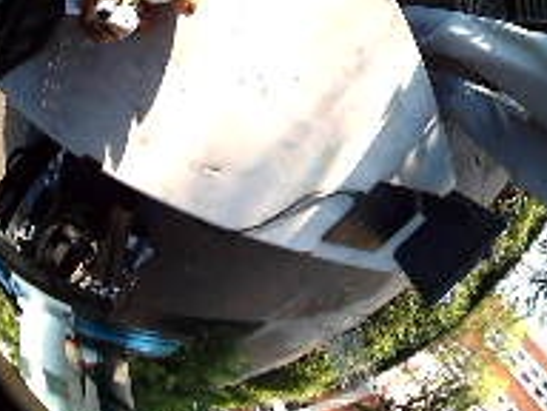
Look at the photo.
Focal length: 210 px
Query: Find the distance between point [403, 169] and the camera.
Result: 21.3 in or so.
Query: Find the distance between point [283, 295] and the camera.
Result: 77.1 in or so.
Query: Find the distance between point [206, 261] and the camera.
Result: 53.2 in or so.
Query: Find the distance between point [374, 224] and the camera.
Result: 25.9 in or so.
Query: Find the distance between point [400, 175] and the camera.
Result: 21.9 in or so.
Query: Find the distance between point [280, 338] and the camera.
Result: 114.8 in or so.
